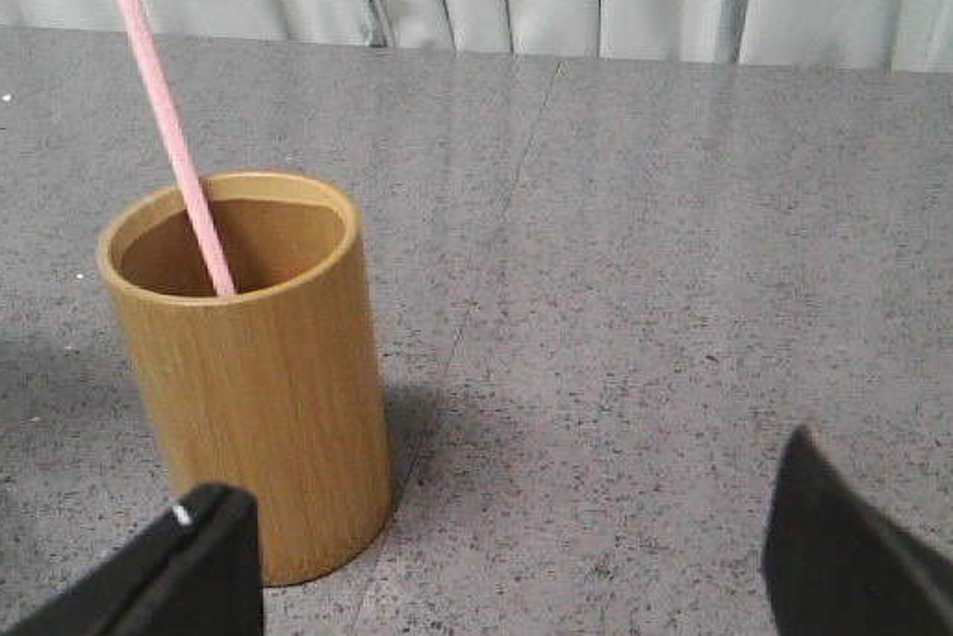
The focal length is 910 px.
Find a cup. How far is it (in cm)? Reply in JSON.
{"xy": [258, 379], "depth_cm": 28.3}
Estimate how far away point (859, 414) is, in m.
0.40
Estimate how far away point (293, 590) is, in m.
0.34
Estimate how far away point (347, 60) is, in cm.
74.6
